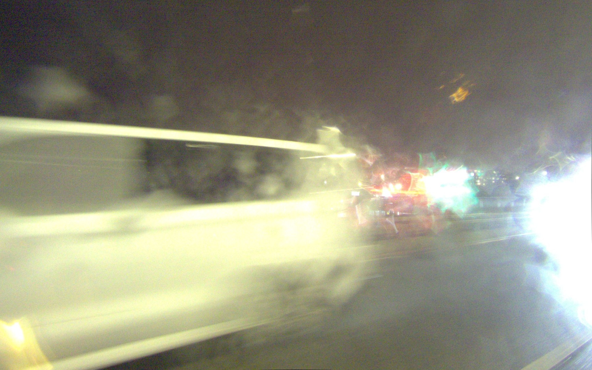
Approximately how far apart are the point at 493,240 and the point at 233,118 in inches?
364

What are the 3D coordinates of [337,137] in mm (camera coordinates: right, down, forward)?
(427, -515, 3302)

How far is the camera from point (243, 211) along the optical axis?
2.62 m

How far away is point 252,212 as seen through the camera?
2.66 metres

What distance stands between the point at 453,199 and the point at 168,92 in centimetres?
1538

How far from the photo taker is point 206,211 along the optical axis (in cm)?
248

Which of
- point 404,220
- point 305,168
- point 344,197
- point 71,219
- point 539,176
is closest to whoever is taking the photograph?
point 71,219

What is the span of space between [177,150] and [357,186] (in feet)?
6.41

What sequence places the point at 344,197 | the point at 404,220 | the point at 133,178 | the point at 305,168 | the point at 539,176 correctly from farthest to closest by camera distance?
the point at 539,176 → the point at 404,220 → the point at 344,197 → the point at 305,168 → the point at 133,178

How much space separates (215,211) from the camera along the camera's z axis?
252 cm

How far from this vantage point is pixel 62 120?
2144mm

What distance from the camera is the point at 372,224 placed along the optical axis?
342cm

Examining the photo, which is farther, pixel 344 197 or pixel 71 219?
pixel 344 197

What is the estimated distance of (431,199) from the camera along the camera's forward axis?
13.9 metres

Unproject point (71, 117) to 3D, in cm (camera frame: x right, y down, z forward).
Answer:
(-156, -46, 209)

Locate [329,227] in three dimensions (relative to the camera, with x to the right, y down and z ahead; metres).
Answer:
(0.32, 0.39, 3.07)

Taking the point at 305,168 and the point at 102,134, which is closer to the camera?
the point at 102,134

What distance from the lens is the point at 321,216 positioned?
305 cm

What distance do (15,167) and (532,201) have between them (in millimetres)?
29103

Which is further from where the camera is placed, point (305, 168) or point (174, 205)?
point (305, 168)

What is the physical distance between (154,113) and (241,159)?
0.76 meters

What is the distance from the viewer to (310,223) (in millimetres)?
2976

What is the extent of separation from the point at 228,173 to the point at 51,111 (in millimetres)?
1239
